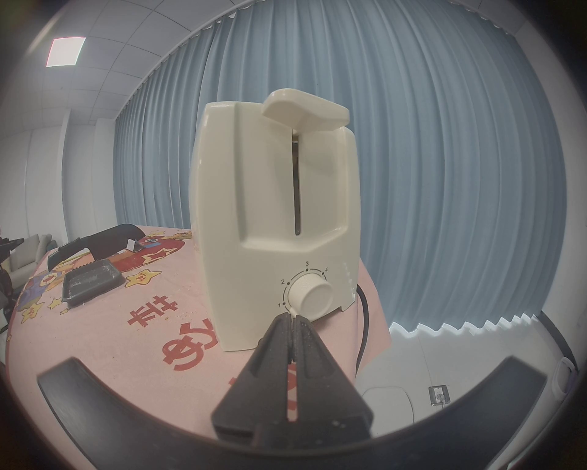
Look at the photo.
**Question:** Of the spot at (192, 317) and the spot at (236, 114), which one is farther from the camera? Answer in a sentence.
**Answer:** Between the spot at (192, 317) and the spot at (236, 114), the one that lies farther from the camera is the spot at (192, 317).

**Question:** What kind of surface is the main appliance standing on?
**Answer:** A table with a pink patterned cloth

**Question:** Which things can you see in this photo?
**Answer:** A cream toaster, a table with a pink patterned cloth, a dark tray, a blue curtain and black gripper fingers are in view.

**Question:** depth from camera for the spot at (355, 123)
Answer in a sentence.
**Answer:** As far as I can tell, the spot at (355, 123) is 27.9 in from the camera.

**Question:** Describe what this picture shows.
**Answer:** A wide-angle view from a gripper shows its black fingers in front of the dial of a toaster on a cloth-covered table, with a curtain behind.

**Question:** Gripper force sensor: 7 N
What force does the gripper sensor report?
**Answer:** 7 N

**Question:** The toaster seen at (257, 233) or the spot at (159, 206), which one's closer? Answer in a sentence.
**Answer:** From the camera's viewpoint, the closer of the spot at (159, 206) and the toaster seen at (257, 233) is the toaster seen at (257, 233).

